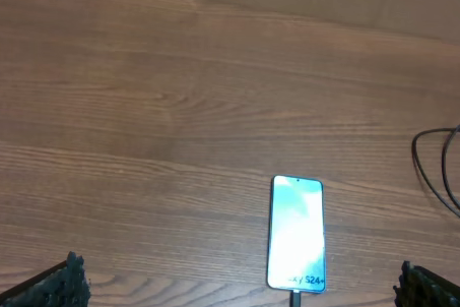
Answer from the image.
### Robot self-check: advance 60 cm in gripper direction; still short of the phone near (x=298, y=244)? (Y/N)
N

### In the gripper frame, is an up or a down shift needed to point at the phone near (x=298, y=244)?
down

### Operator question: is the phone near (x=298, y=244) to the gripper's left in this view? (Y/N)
N

